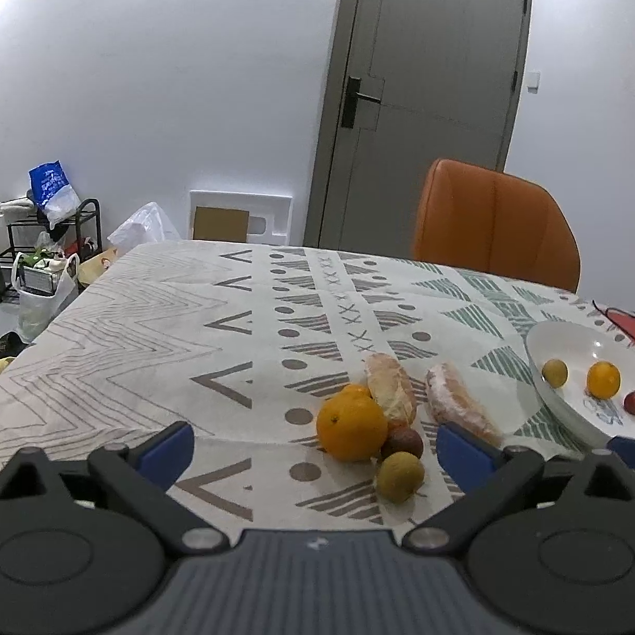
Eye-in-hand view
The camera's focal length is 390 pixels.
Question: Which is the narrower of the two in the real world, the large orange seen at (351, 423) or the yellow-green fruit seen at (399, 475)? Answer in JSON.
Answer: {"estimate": "yellow-green fruit"}

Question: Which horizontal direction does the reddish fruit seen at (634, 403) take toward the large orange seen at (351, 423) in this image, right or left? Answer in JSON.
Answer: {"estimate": "left"}

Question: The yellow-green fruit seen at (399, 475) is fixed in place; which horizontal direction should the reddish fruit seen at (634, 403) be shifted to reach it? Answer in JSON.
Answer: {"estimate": "left"}

